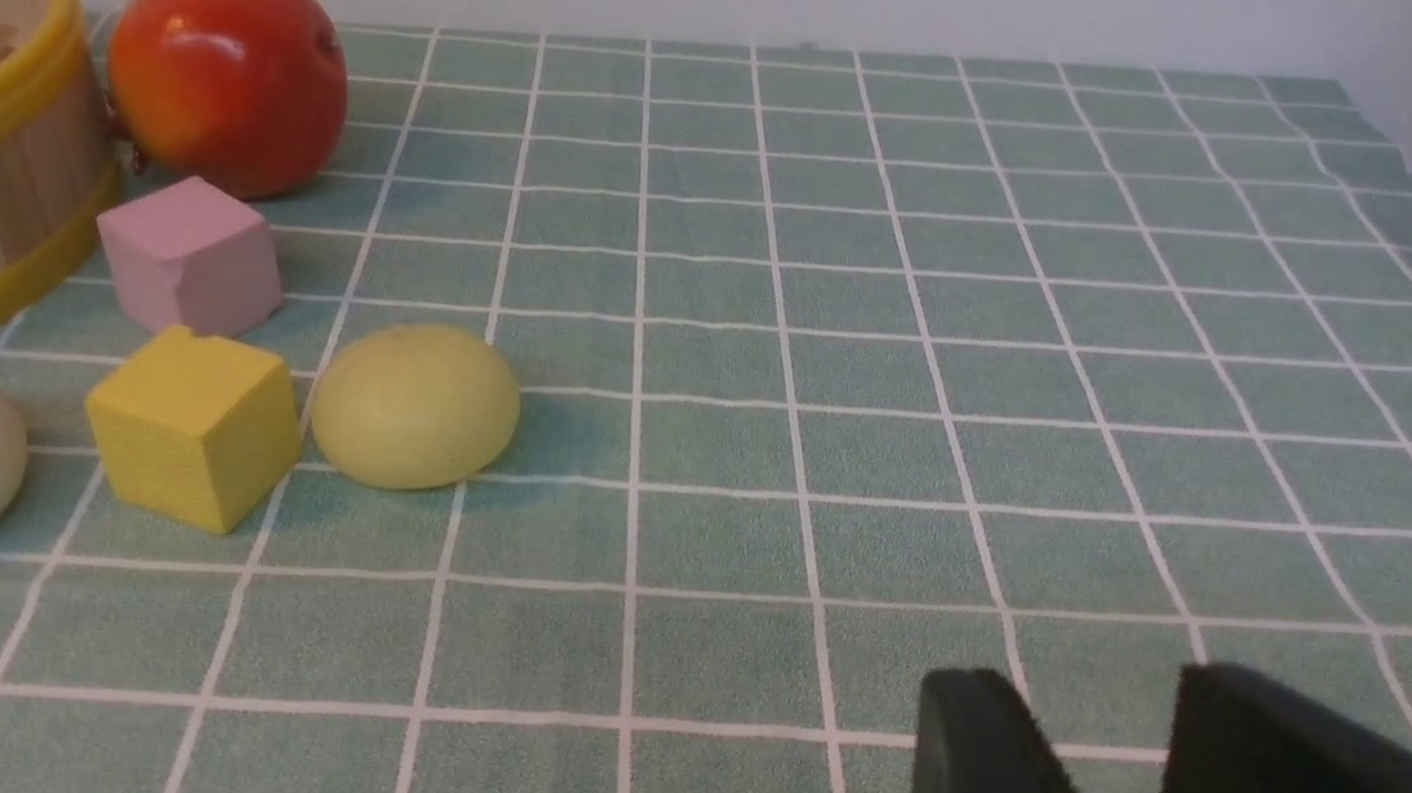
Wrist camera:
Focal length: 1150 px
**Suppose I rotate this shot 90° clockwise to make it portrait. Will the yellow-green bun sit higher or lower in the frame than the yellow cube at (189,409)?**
Lower.

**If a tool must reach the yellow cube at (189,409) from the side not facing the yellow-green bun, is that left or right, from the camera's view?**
Left.

